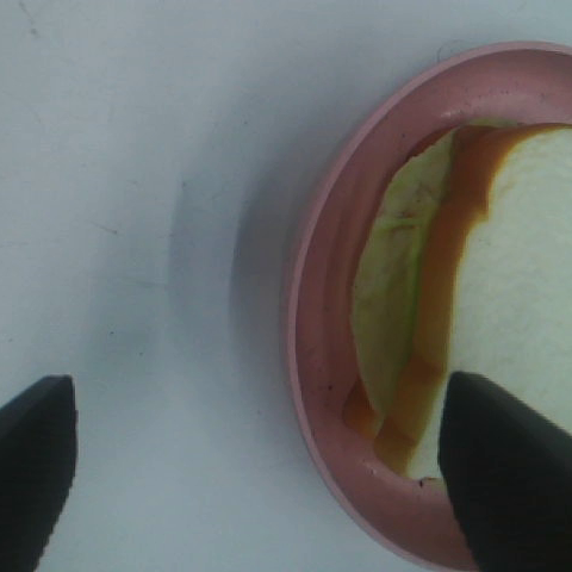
Measured sideways from the fingers, the position of the sandwich near (511,298) is 89 millimetres to the right.
Measured sideways from the fingers, the position of the pink plate near (324,358) is 28 millimetres to the right.
Along the camera's viewing axis, the pink plate near (324,358) is 232 millimetres out.
Moving straight along its axis, the tool tip reaches the level of the sandwich near (511,298) after 87 millimetres.
